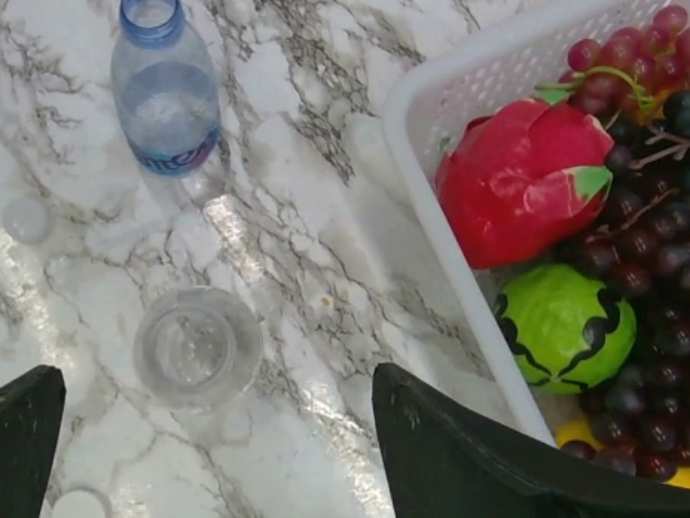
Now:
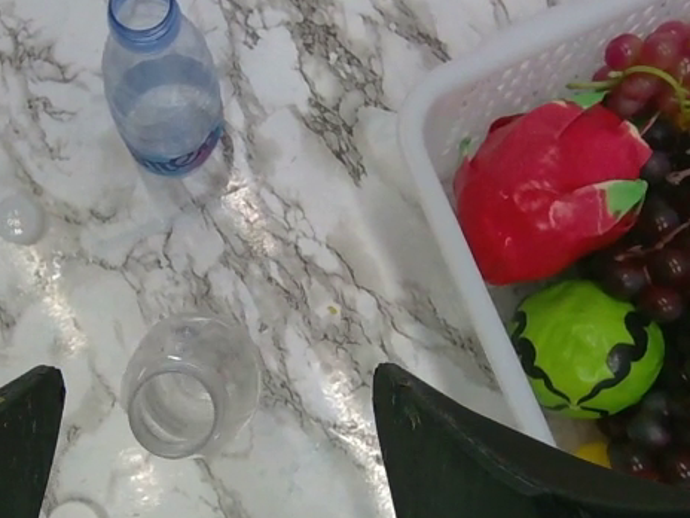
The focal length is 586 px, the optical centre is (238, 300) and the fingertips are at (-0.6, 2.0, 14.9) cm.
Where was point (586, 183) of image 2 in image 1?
[556, 169]
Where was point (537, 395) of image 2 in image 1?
[523, 372]
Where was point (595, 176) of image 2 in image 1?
[564, 163]
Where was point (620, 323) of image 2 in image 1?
[594, 299]
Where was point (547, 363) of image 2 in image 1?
[529, 339]
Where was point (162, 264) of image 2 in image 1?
[163, 260]
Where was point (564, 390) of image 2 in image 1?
[545, 364]
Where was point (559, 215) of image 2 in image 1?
[533, 199]
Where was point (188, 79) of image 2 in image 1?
[189, 82]
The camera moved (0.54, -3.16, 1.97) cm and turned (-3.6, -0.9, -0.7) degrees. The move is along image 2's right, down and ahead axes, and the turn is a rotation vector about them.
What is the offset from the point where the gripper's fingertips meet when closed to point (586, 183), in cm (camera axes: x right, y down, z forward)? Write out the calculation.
In image 1: (556, 169)
Lens distortion: small
Without the rotation = (556, 169) rotated by (3.6, 0.9, 0.7) degrees = (575, 132)
Disparity in y = 132 - 183 = -51 px
Pixels from centre = 132 - 300 = -168 px
Depth = (focal length × move down - pixels from centre × move ahead) / disparity = (586 × (-3.16) - (-168) × 1.97) / (-51) = (-1851.76 - (-330.96)) / (-51) = -1520.8 / (-51) = 29.8 cm
Right of the camera ≈ 17.9 cm
Down from the camera ≈ -6.0 cm
From the fingertips = (right, down, depth) - fingertips = (17.9, -6.0, 29.8) - (-0.6, 2.0, 14.9) = (18.5, -8.0, 14.9) cm
Would closing now pinch that exact spot? no
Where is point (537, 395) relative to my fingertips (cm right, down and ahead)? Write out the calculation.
In image 1: (523, 372)
Lens distortion: small
Without the rotation = (523, 372) rotated by (3.6, 0.9, 0.7) degrees = (532, 339)
Disparity in y = 339 - 395 = -56 px
Pixels from centre = 339 - 300 = 39 px
Depth = (focal length × move down - pixels from centre × move ahead) / disparity = (586 × (-3.16) - 39 × 1.97) / (-56) = (-1851.76 - 76.83) / (-56) = -1928.59 / (-56) = 34.4 cm
Right of the camera ≈ 17.7 cm
Down from the camera ≈ 5.6 cm
From the fingertips = (right, down, depth) - fingertips = (17.7, 5.6, 34.4) - (-0.6, 2.0, 14.9) = (18.3, 3.6, 19.5) cm
Would closing now pinch that exact spot? no
